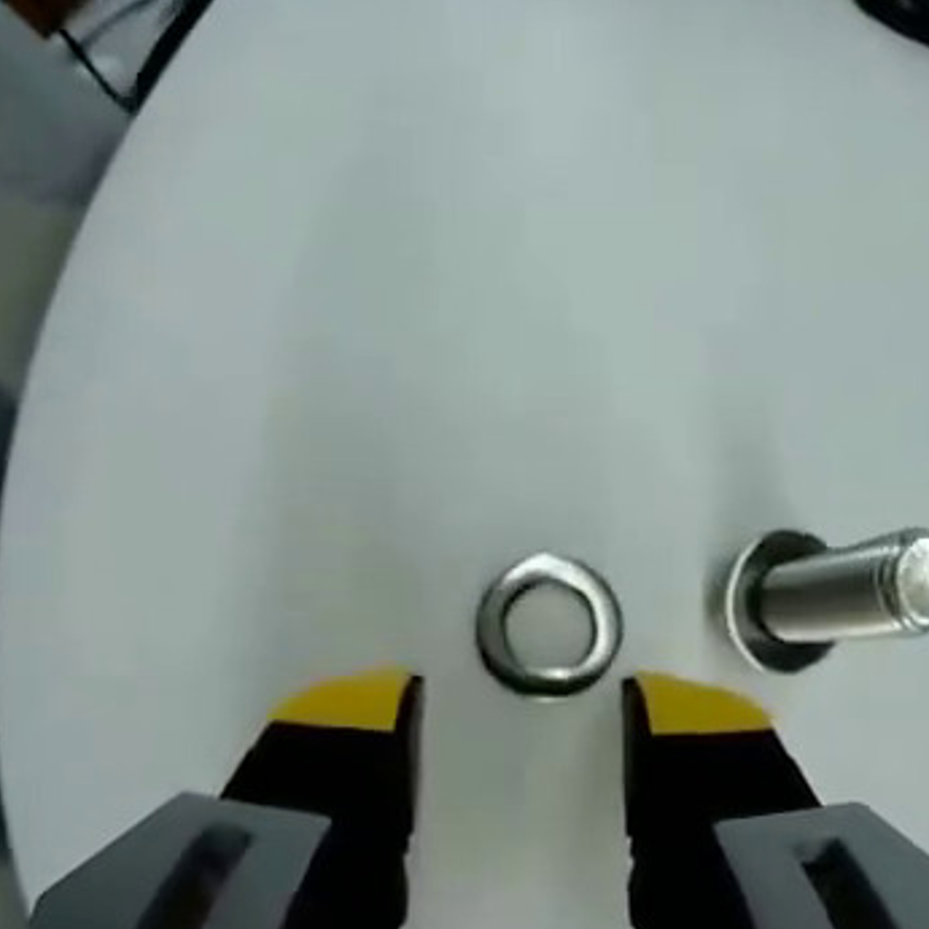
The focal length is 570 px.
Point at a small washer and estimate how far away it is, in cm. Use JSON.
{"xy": [539, 572], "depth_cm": 13.8}
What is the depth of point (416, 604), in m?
0.135
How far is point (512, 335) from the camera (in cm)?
16.0
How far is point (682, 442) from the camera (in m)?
0.150
